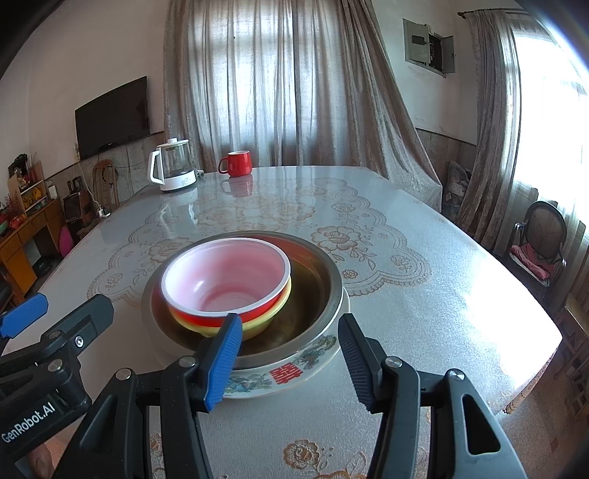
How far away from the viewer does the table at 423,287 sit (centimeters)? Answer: 26.3 centimeters.
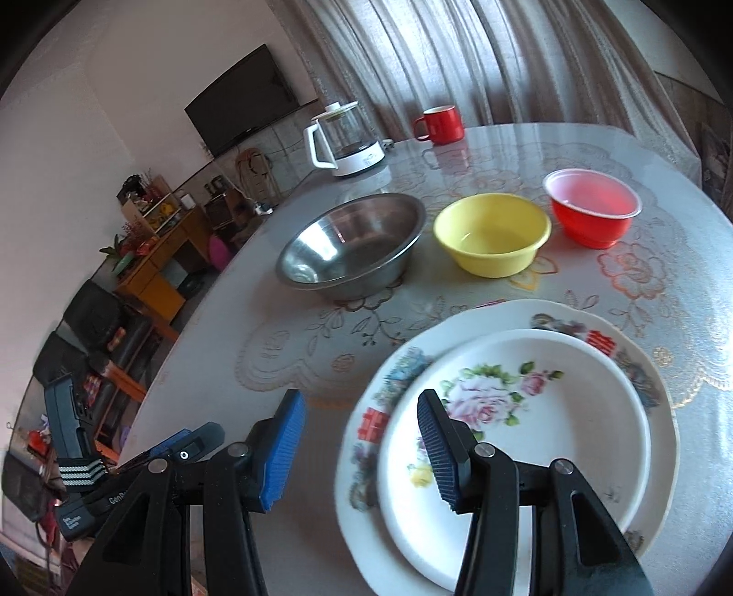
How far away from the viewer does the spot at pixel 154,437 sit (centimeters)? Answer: 27.5 centimeters.
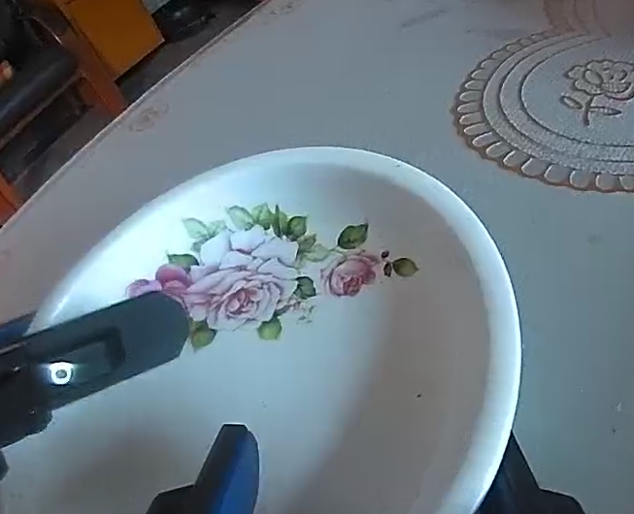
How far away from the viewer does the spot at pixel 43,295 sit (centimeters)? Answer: 23.8 centimeters.
